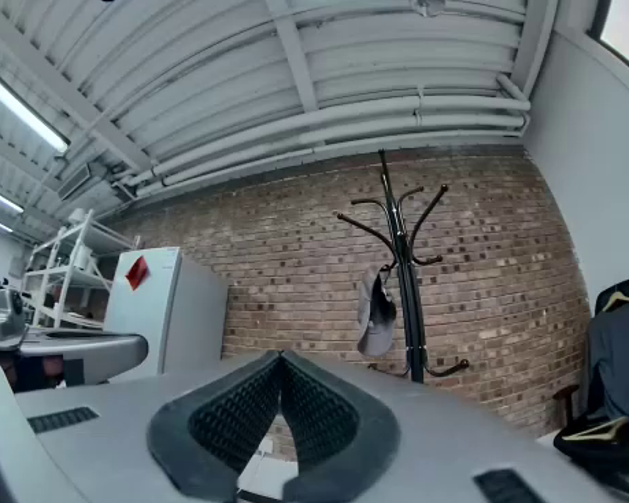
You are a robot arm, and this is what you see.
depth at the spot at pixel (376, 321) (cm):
68
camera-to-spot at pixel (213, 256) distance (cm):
153
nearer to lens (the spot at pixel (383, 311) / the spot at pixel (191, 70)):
spot at pixel (383, 311)
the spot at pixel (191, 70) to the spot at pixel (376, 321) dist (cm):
207
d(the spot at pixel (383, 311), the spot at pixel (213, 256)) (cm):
135
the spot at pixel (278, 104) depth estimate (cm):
153
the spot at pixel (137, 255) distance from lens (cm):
89
